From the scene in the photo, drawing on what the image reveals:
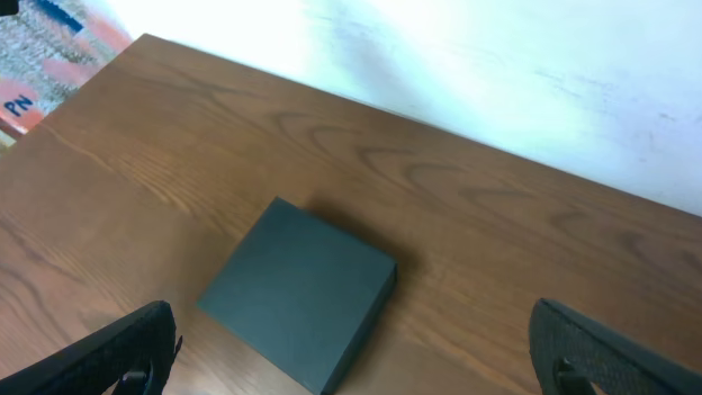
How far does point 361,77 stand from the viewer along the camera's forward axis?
689 millimetres

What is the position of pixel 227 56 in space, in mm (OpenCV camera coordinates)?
(-294, -336, 861)

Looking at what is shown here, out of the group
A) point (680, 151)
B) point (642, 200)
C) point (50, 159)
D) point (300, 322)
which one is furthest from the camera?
point (50, 159)

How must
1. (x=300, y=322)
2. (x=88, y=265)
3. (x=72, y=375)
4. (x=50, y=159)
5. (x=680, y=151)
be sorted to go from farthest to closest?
(x=50, y=159)
(x=88, y=265)
(x=680, y=151)
(x=300, y=322)
(x=72, y=375)

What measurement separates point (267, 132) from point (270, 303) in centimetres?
37.5

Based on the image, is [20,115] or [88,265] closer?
[88,265]

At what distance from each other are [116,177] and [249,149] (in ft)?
0.89

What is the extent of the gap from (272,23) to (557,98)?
52.1 centimetres

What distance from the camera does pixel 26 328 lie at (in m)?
0.57

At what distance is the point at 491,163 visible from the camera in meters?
0.62

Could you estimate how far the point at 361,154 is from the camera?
66.3 centimetres

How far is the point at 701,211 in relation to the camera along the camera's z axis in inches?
21.14

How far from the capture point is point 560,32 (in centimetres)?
45.5

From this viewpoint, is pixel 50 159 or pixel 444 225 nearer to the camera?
pixel 444 225

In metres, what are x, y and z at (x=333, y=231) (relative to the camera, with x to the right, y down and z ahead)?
(-0.024, 0.046, 0.500)

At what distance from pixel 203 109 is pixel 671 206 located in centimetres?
85.7

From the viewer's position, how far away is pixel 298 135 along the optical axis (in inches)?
27.77

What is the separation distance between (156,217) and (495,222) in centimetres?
57.8

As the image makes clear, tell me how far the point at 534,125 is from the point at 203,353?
23.90 inches

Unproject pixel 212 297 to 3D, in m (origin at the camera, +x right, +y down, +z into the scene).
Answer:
(-0.181, 0.131, 0.474)

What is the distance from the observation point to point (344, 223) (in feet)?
1.96

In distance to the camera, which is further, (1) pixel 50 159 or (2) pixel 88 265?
(1) pixel 50 159

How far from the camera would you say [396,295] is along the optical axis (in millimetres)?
529
